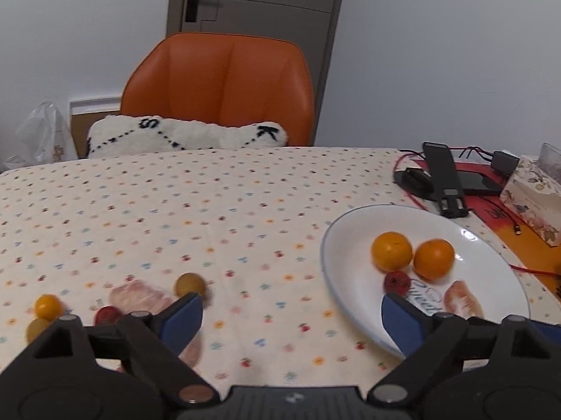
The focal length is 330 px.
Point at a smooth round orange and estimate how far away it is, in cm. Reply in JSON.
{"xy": [392, 249], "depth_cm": 29.1}
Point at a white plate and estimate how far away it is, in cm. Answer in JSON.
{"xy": [355, 281], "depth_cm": 28.7}
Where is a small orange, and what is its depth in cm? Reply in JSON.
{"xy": [47, 307], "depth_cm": 18.9}
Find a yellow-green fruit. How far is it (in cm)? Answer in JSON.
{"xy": [190, 281], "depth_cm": 24.0}
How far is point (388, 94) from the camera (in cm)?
130.4
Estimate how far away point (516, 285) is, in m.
0.27
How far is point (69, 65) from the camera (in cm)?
118.6
